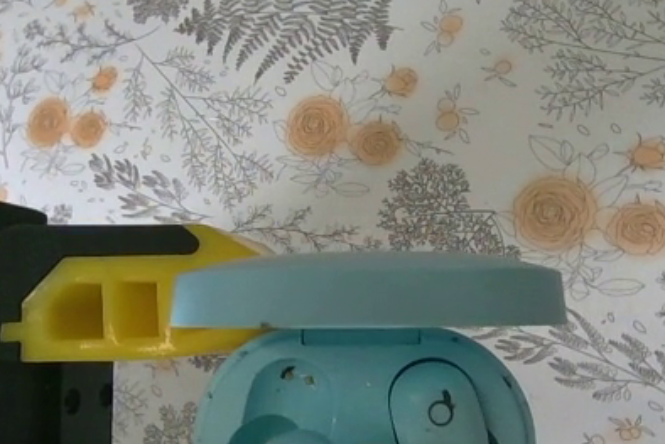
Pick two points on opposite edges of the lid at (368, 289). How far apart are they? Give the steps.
Actual span ≈ 5.4 cm
Edges: (174, 292), (560, 287)
Apparent span = √((560 - 174)² + (292 - 287)²) = 386 px
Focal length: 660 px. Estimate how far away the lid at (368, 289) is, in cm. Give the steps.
Depth = focal length · actual span / apparent span = 660 · 5.4 / 386 = 9.2 cm
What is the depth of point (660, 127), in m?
0.332
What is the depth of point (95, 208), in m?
0.458
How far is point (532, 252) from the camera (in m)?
0.342
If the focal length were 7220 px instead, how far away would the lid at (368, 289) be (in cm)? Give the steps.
Depth = focal length · actual span / apparent span = 7220 · 5.4 / 386 = 101.0 cm
